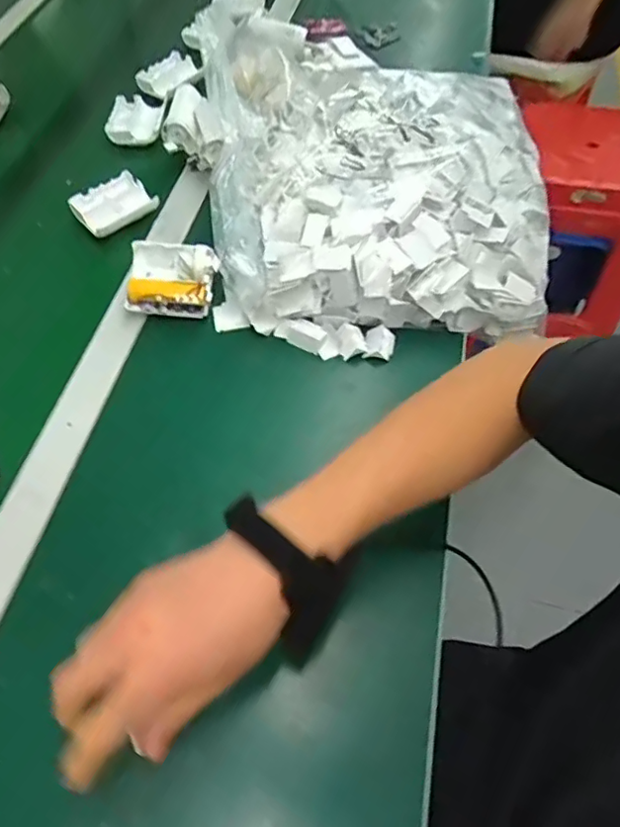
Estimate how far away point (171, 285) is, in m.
0.528
